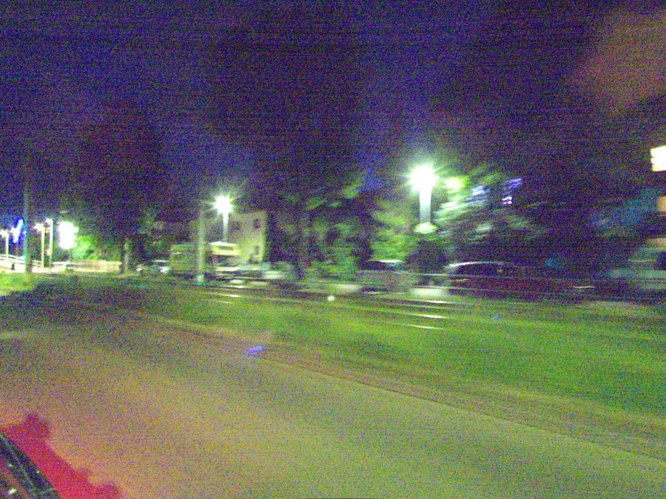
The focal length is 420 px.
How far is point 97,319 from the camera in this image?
9.44 m

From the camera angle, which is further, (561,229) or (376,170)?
(376,170)

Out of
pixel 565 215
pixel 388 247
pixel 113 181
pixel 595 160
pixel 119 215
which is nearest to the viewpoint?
pixel 565 215

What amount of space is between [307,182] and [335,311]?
11.4m

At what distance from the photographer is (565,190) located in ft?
59.8

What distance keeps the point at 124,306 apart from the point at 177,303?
7.09ft

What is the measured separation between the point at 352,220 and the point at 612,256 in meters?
19.0

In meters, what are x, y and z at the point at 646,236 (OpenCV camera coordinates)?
(19.16, -0.76, 24.91)

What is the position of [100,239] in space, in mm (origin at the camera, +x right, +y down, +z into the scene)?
(-30233, -1288, 54691)

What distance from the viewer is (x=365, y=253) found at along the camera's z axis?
104ft

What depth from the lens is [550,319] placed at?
9.52m

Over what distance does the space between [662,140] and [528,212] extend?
12.9 meters

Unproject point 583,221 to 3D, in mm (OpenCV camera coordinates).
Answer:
(11106, -1190, 18138)

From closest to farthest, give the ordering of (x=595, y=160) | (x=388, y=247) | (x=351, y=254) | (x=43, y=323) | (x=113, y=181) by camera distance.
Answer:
(x=43, y=323) → (x=595, y=160) → (x=388, y=247) → (x=351, y=254) → (x=113, y=181)

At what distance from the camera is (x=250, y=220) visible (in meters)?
46.6

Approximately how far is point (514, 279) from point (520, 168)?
9.89 m

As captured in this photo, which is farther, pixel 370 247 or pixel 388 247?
pixel 370 247

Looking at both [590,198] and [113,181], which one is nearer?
[590,198]

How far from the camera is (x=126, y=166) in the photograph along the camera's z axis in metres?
33.4

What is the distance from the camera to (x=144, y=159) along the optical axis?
34616mm

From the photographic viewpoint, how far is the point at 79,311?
10.8 metres

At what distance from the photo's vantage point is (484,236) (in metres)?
20.2

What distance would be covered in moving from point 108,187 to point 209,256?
11.9 metres
